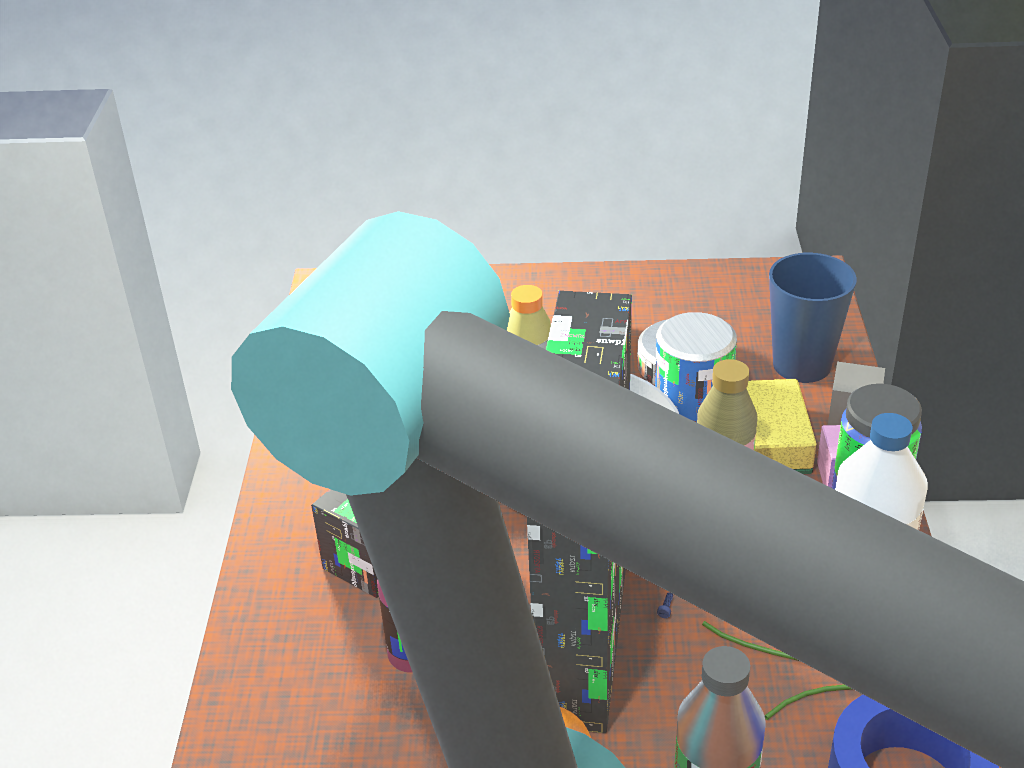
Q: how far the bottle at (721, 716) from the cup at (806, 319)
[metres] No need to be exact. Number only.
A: 0.5
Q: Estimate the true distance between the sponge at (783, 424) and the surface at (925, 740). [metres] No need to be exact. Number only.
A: 0.3
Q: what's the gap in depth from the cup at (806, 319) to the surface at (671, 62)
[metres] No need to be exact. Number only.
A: 2.3
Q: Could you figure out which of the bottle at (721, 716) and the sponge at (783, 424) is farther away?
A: sponge
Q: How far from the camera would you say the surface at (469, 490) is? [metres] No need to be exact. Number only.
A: 0.7
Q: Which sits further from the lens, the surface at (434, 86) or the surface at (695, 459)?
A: surface at (434, 86)
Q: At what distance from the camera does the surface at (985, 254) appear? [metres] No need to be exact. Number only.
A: 2.0
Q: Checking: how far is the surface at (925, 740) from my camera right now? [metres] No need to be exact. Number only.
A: 1.0
